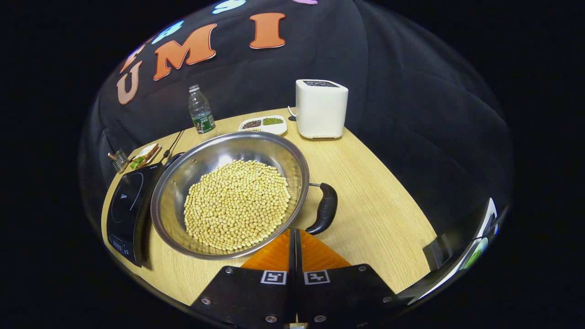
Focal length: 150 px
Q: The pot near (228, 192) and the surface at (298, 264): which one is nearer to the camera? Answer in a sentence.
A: The surface at (298, 264) is in front.
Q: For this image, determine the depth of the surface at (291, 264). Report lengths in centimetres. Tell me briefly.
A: 8.0 centimetres, roughly.
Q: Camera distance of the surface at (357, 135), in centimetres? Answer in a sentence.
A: The depth is 82.6 centimetres.
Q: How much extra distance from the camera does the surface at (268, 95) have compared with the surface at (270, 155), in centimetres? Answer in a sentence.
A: My estimate is 33.9 centimetres.
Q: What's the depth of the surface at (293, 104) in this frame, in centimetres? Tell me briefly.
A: 67.4 centimetres, roughly.
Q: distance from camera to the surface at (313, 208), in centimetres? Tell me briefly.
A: Roughly 22.8 centimetres.
